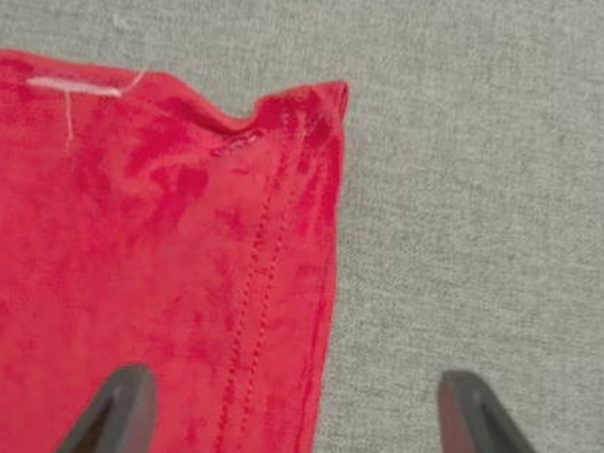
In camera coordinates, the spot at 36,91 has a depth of 7.1 inches.
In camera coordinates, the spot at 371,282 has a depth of 7.1 inches.
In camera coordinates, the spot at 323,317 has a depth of 6.7 inches.
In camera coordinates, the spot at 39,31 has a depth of 7.9 inches.
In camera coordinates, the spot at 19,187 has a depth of 6.8 inches.
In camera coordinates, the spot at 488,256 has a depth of 7.4 inches.
